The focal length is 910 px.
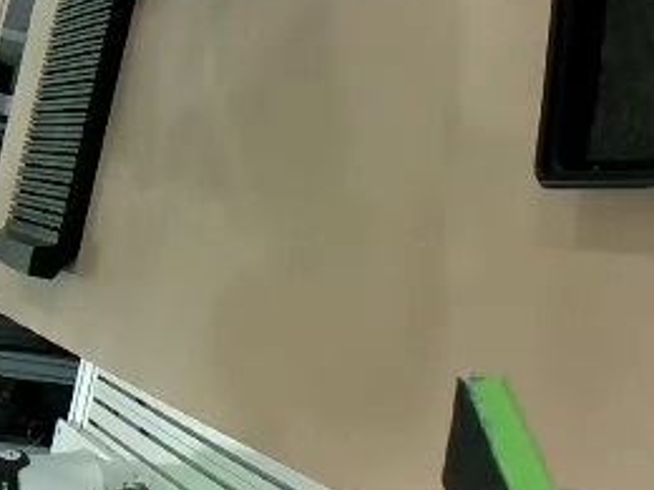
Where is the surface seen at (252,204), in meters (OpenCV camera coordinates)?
(-0.054, -0.029, 0.662)

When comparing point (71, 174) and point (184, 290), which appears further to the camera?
point (71, 174)

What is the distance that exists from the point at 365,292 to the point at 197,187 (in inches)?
9.20

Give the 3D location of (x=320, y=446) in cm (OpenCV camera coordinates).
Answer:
(-0.2, 12.4, 55.1)

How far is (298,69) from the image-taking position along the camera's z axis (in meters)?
0.645

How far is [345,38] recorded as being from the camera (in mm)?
606

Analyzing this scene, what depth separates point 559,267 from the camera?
0.436 m

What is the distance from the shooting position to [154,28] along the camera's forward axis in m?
0.843

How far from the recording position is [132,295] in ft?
2.562

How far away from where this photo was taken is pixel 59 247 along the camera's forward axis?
874 millimetres

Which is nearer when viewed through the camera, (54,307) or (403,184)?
(403,184)

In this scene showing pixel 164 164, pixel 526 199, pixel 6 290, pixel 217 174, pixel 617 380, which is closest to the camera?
pixel 617 380

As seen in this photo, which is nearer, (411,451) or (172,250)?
(411,451)

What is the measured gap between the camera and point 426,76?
0.537 meters

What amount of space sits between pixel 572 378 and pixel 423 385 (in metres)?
0.100

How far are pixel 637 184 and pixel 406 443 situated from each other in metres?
0.201

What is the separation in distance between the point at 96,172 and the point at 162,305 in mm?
218

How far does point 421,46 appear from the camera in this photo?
0.544 meters

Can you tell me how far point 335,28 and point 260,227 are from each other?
5.95 inches

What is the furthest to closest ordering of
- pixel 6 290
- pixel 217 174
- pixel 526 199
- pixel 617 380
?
pixel 6 290, pixel 217 174, pixel 526 199, pixel 617 380

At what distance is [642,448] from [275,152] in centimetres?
35.9

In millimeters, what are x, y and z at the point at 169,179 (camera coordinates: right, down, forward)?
(-134, -56, 764)

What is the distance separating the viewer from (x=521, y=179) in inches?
18.37
